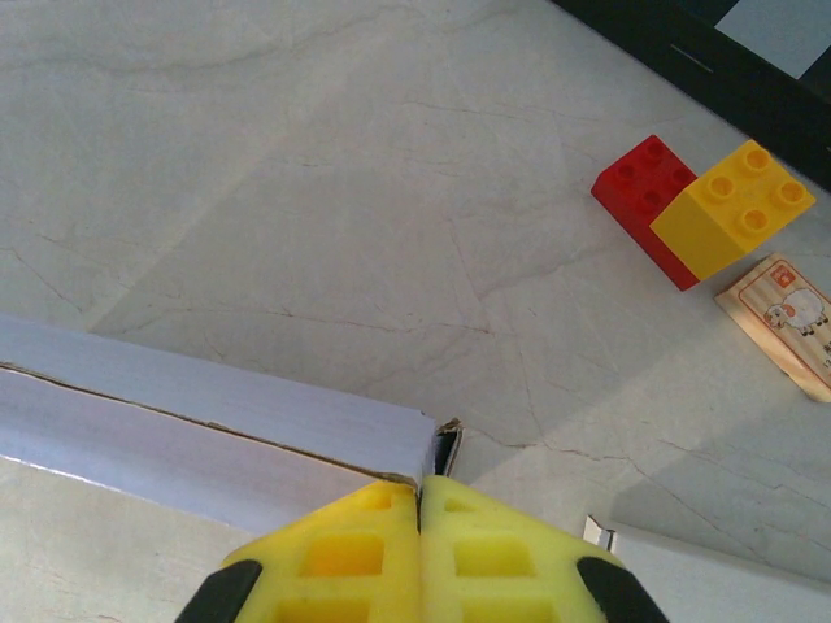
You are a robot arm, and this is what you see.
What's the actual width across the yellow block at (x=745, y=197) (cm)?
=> 3.1 centimeters.
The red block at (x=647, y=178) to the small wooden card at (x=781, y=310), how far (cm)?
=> 7.8 centimeters.
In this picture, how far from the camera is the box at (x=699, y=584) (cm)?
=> 18.6 centimeters.
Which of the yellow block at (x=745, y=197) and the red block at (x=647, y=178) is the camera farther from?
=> The red block.
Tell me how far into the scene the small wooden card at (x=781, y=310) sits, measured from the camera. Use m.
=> 0.212 meters.
